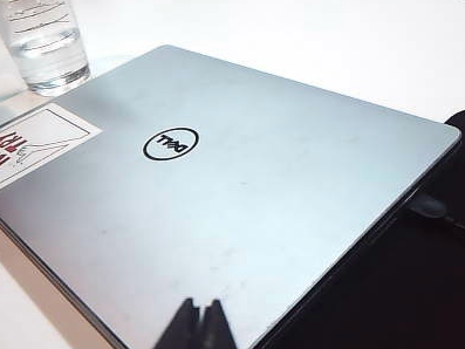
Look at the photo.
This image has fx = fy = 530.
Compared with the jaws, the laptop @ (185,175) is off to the left.
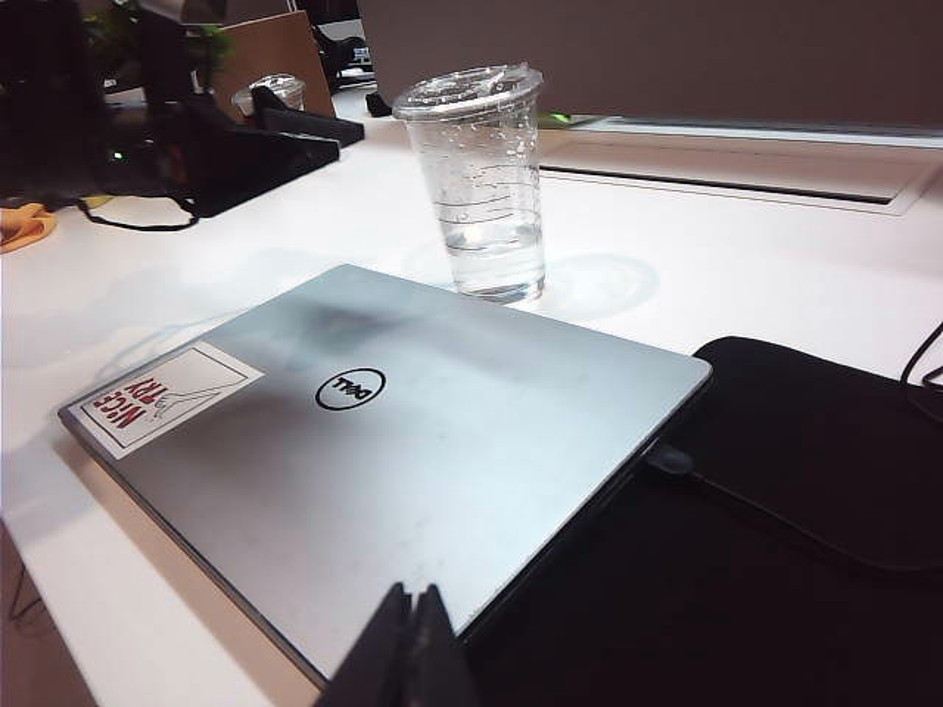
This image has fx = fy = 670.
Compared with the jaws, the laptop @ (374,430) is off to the left.
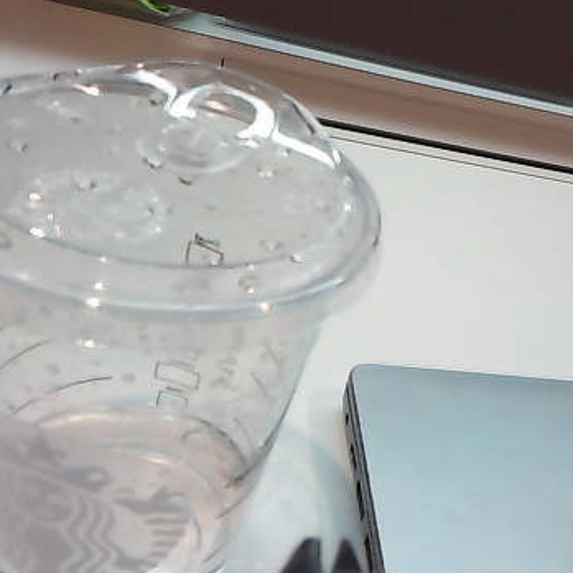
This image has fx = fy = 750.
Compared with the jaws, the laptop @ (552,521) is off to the right.
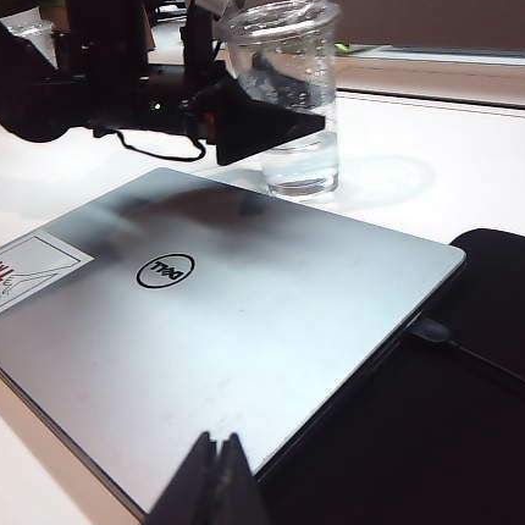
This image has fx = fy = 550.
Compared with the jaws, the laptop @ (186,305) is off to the left.
